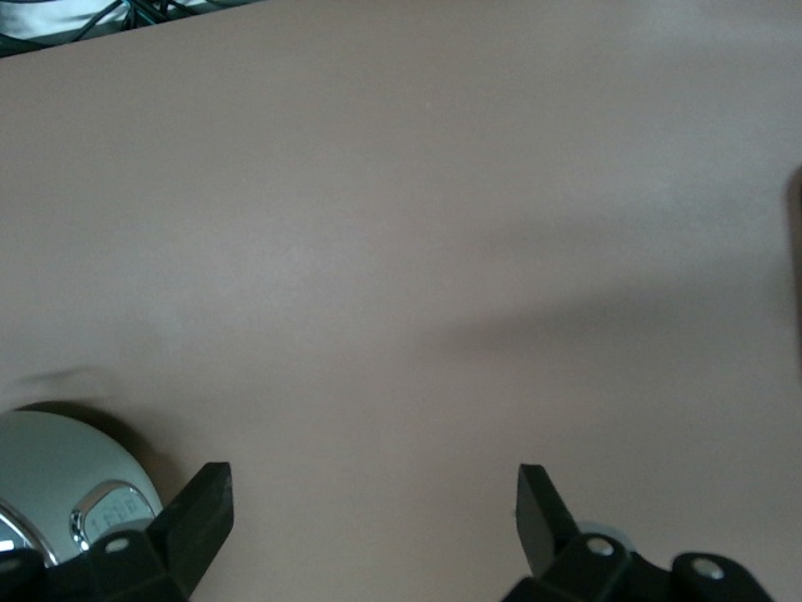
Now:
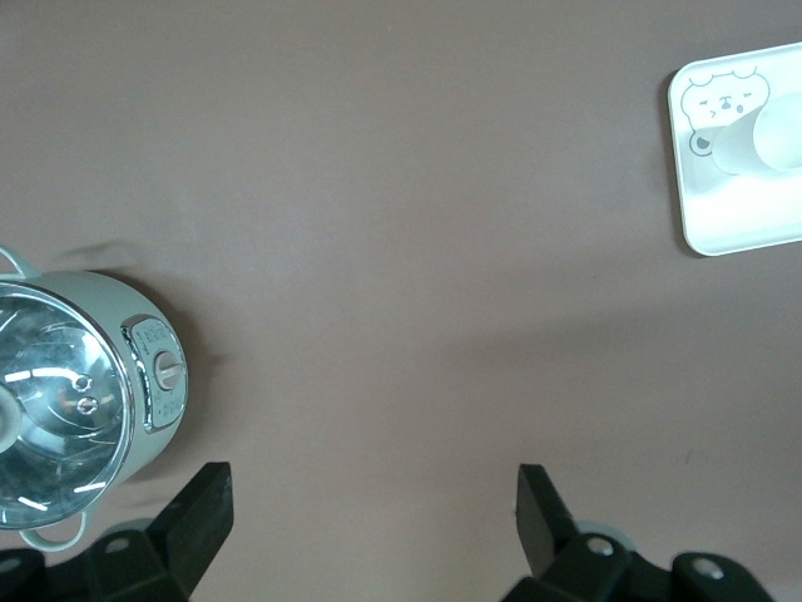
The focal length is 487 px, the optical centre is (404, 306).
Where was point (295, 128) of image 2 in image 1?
[304, 232]
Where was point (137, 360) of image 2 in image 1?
hidden
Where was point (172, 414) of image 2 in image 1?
out of view
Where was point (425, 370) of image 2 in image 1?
[465, 536]
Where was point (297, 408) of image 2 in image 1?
[304, 575]
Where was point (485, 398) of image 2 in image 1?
hidden
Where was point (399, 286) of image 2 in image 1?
[434, 432]
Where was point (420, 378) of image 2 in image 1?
[459, 545]
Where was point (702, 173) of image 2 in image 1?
out of view
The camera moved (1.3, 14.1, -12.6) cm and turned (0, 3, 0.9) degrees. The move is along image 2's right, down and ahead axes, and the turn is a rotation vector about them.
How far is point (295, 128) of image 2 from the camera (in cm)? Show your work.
Same point in image 1: (304, 232)
Lens distortion: small
With the camera's turn undone = (304, 232) rotated by (0, -3, -0.9) degrees = (276, 233)
Disparity in y = 233 - 128 = 105 px
Pixels from centre = 233 - 306 = -73 px
Depth = (focal length * move down - pixels from centre * move ahead) / disparity = (487 * 14.1 - (-73) * (-12.6)) / 105 = (6866.7 - 919.8) / 105 = 5946.9 / 105 = 56.6 cm
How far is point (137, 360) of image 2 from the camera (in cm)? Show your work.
Same point in image 1: hidden, so can't triangulate
Depth ≈ 46.5 cm
